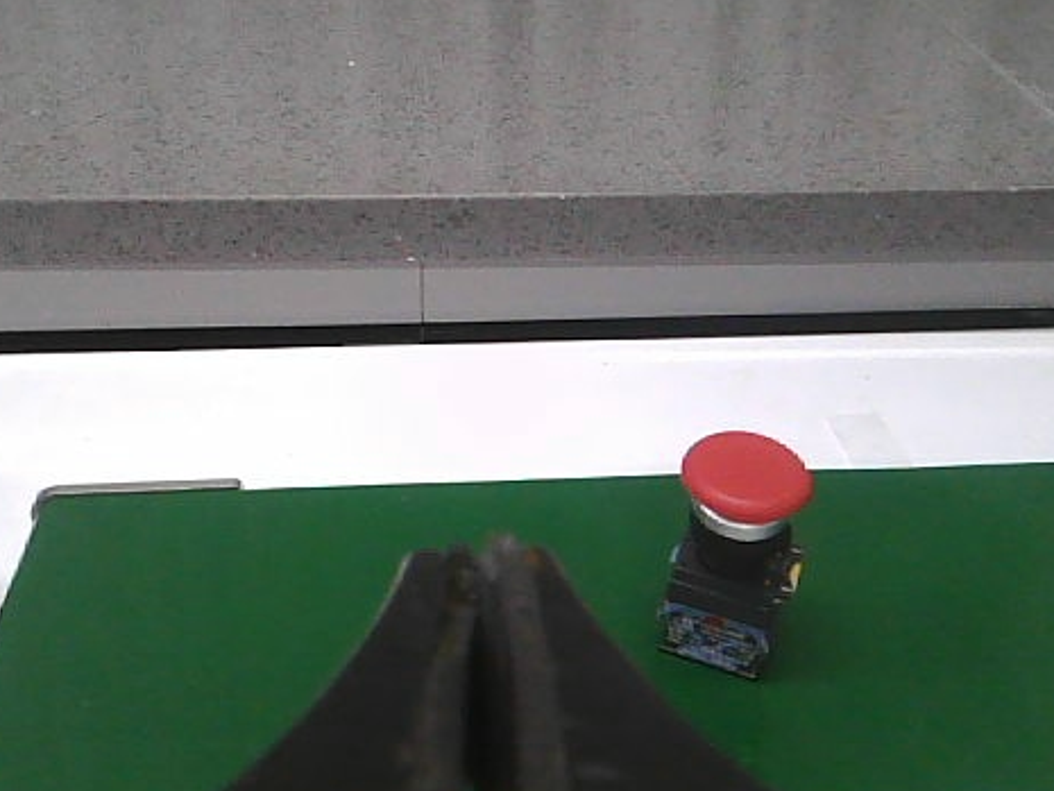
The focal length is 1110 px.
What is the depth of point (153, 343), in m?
0.632
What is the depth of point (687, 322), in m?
0.649
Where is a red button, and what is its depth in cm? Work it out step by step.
Location: (742, 474)
Opposite edges: (689, 449), (802, 506)
Size in the image = sqrt((802 - 689)^2 + (506 - 449)^2) = 127 px
Physical size: about 3.8 cm
Distance from the camera = focal length * physical size / size in the image = 1110 * 3.8 / 127 = 33.2 cm
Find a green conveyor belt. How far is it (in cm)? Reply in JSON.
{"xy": [989, 631], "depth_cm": 37.9}
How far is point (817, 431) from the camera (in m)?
0.579
